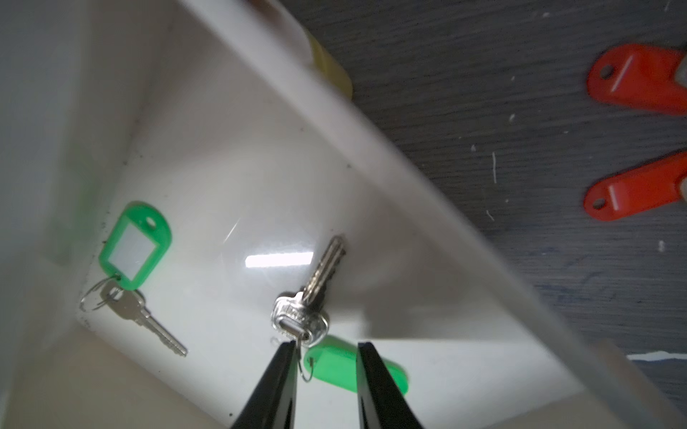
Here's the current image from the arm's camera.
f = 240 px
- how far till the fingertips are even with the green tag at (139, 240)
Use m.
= 0.028
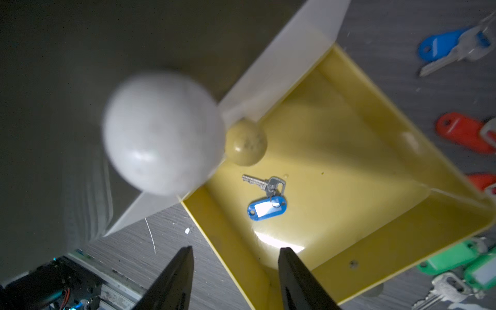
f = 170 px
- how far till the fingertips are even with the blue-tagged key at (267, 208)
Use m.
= 0.102
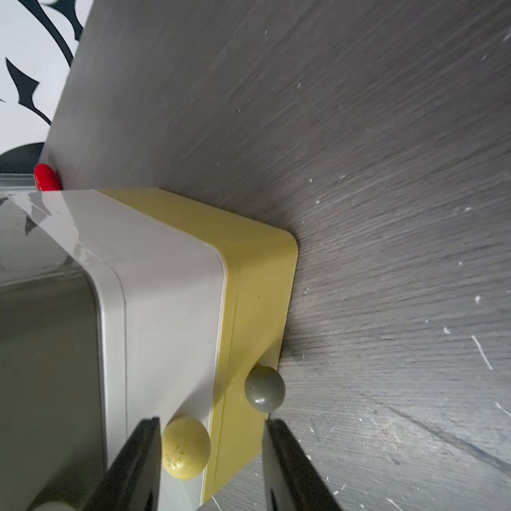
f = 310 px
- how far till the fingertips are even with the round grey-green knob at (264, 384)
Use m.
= 0.088
